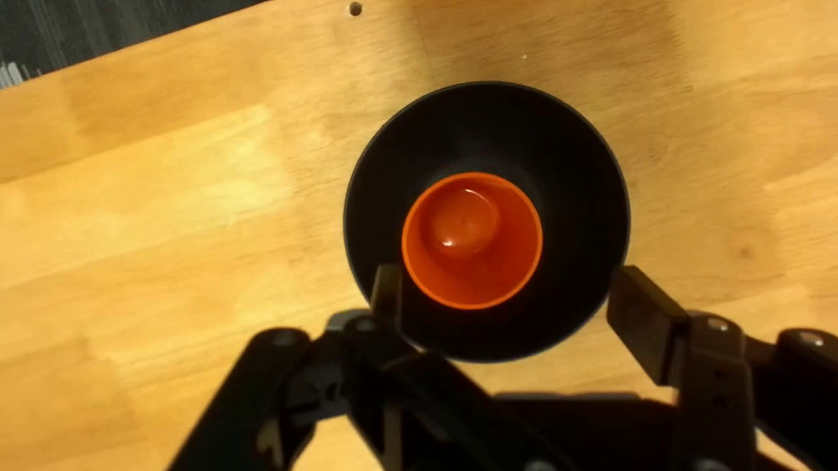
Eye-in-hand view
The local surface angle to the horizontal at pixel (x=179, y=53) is 0°.
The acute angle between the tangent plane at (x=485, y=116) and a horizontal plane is 64°.
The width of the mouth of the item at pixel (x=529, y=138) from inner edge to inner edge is 6 inches.
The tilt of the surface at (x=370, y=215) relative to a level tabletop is 66°.
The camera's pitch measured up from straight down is 9°.
